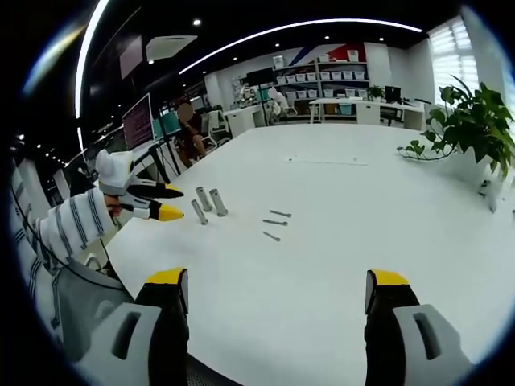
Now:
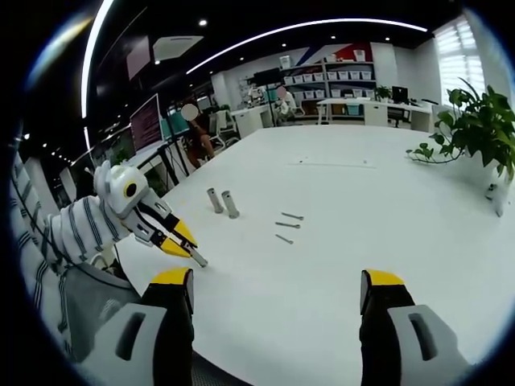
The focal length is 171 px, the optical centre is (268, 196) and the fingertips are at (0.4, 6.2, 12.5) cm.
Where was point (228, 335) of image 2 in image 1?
[220, 336]
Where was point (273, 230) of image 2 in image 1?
[260, 227]
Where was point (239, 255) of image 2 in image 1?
[227, 253]
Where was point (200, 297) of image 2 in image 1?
[195, 297]
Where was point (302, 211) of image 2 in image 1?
[290, 209]
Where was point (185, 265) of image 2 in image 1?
[178, 265]
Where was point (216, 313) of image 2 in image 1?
[208, 313]
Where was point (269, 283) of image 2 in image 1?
[257, 282]
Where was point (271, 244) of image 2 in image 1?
[260, 242]
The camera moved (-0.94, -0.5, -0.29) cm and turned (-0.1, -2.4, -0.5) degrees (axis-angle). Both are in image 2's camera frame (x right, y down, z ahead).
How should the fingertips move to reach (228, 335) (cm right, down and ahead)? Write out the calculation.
In image 1: (220, 336)
Lens distortion: too large to triangulate
Depth by eye ≈ 17.3 cm
Right of the camera ≈ -5.6 cm
Down from the camera ≈ 19.4 cm
Offset = (right, down, depth) - fingertips = (-5.6, 19.4, 17.3) - (0.4, 6.2, 12.5) = (-6.0, 13.2, 4.8) cm
Between the fingers? no
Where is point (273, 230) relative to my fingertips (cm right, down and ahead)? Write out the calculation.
In image 1: (260, 227)
Lens distortion: small
Corrected for the turn = (260, 227) rotated by (0.1, 2.4, 0.5) degrees = (267, 227)
Parallax in x = 267 - 273 = -6 px, too small to triangulate
Depth by eye ≈ 33.4 cm
Right of the camera = (x - centre x) × depth / focal length = (273 - 268) × 33.4 / 171 = 1.0 cm
Down from the camera = (y - centre y) × depth / focal length = (230 - 196) × 33.4 / 171 = 6.6 cm
Offset = (right, down, depth) - fingertips = (1.0, 6.6, 33.4) - (0.4, 6.2, 12.5) = (0.6, 0.4, 20.9) cm
Between the fingers? no
